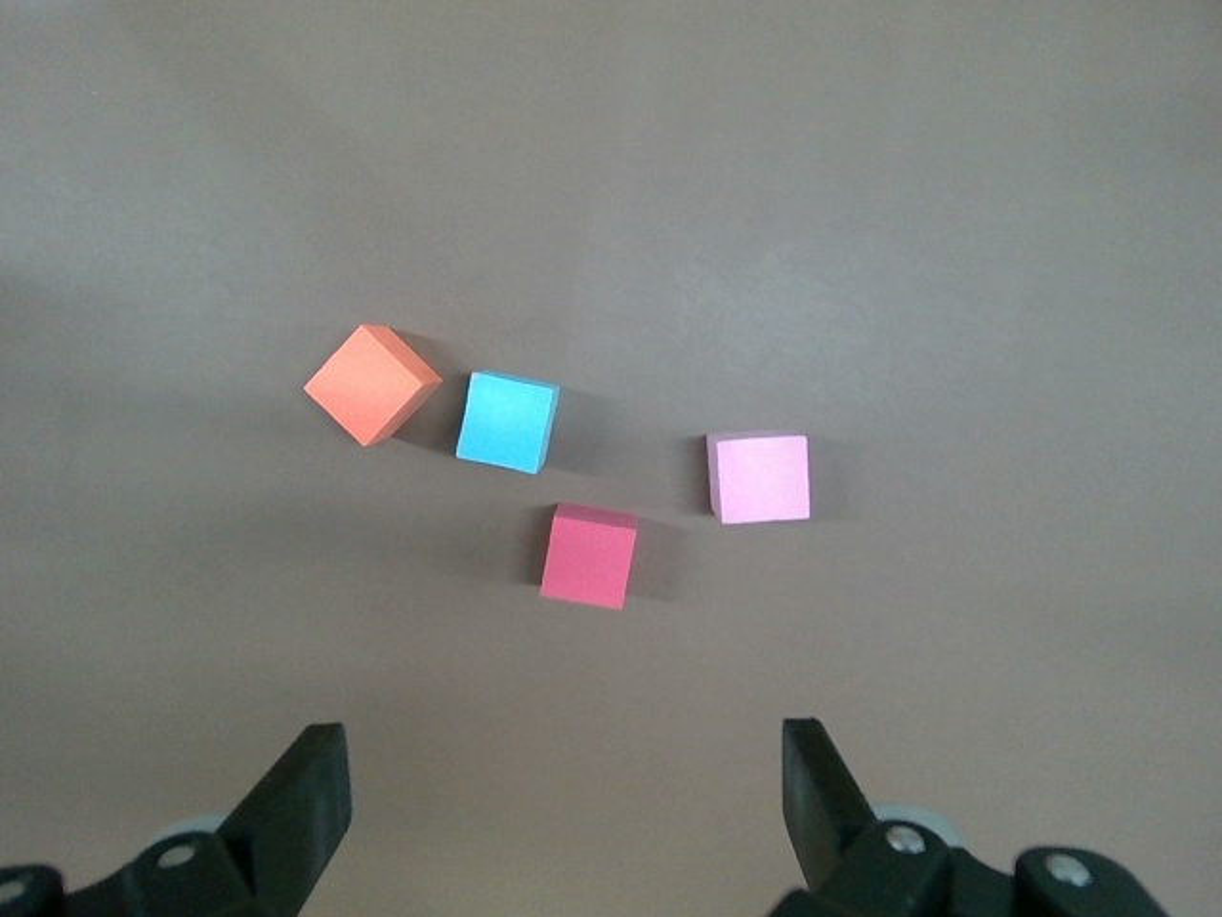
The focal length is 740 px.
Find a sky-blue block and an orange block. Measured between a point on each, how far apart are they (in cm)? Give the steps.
Sky-blue block: pixel (510, 411), depth ≈ 51.4 cm
Orange block: pixel (375, 381), depth ≈ 51.1 cm
Offset in the image plane ≈ 9.6 cm
Depth offset = 51.4 - 51.1 = 0.3 cm
Distance = √(offset in the image plane² + depth offset²) = √(9.6² + 0.3²) = 9.6 cm
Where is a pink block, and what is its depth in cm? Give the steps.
Position in the image: (592, 543)
Edge pixels: (549, 548), (630, 563)
Span in the image = √((630 - 549)² + (563 - 548)²) = 82 px
Actual span ≈ 5.8 cm
Distance from the camera = focal length × actual span / span in the image = 740 × 5.8 / 82 = 52.3 cm
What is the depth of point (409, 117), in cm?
54.5
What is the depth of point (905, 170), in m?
0.544
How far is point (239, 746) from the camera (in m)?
0.610
